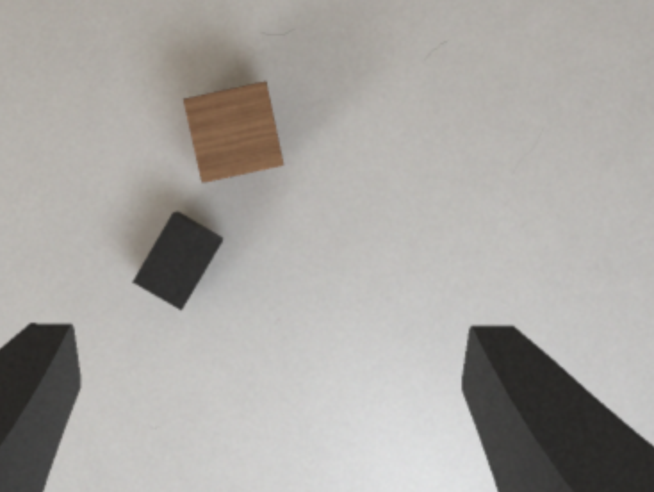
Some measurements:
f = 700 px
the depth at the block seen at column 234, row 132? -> Depth: 24.4 cm.
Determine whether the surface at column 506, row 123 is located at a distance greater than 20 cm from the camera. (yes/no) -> yes
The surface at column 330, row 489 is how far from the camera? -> The depth is 29.2 cm.
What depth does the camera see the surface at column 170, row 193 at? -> Around 27.3 cm.
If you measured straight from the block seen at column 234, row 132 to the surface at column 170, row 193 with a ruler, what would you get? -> They're about 4.5 cm apart.
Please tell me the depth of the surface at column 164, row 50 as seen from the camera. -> Somewhere near 26.8 cm.
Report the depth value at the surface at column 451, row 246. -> Roughly 28.8 cm.
